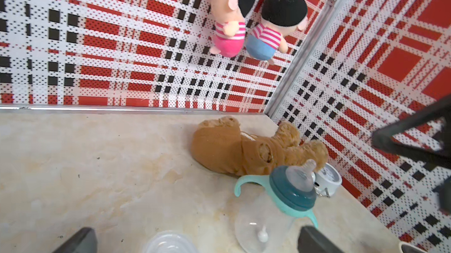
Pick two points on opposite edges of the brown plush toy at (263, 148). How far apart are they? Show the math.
Actual size ≈ 30.3 cm
Opposite edges: (192, 142), (327, 155)
Size in pixels = √((327 - 192)² + (155 - 142)²) = 136 px
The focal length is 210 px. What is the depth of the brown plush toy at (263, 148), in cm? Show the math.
Distance = focal length × actual size / size in pixels = 210 × 30.3 / 136 = 46.8 cm
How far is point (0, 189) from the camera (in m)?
0.294
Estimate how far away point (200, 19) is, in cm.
55.3
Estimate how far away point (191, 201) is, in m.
0.393
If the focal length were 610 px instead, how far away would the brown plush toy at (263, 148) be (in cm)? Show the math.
Distance = focal length × actual size / size in pixels = 610 × 30.3 / 136 = 135.9 cm
